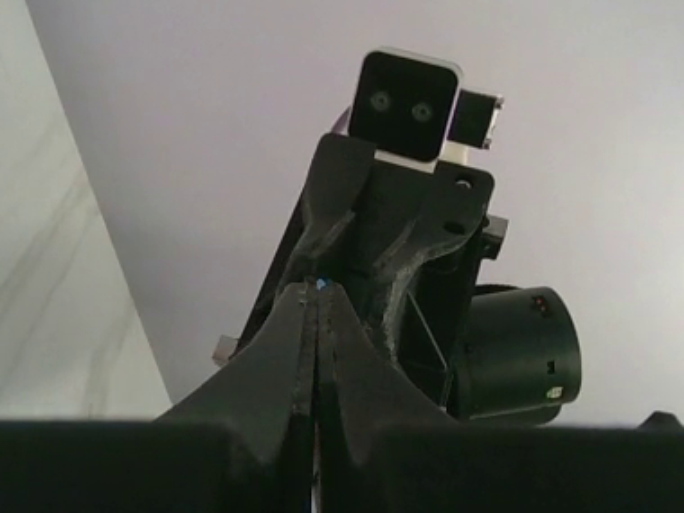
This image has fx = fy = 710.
pixel [243, 47] observed depth = 75.6 cm
foreground pick, pixel [89, 387] vs pixel [555, 220] = Pixel [89, 387]
pixel [666, 339] behind pixel [485, 222] (depth) = 51.6 cm
viewer distance to pixel [177, 396] = 79.4 cm
